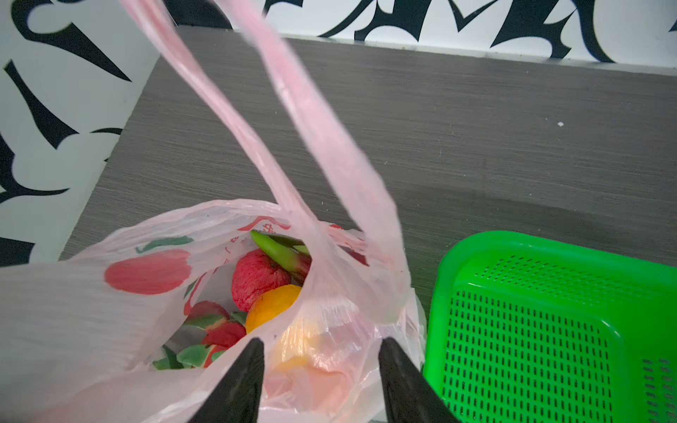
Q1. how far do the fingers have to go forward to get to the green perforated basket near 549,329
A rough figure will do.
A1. Approximately 0.13 metres.

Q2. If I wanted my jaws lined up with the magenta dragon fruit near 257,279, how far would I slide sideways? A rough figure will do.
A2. Left: 0.07 metres.

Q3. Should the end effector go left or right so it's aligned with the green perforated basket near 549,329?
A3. Right.

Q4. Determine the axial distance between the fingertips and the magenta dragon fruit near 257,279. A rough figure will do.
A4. Approximately 0.13 metres.

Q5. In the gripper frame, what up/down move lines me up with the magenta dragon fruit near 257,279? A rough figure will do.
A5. Down: 0.08 metres.

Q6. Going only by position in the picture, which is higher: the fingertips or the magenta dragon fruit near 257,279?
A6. The magenta dragon fruit near 257,279.

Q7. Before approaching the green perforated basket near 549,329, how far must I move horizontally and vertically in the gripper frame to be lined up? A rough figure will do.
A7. Right: 0.25 metres; down: 0.15 metres.

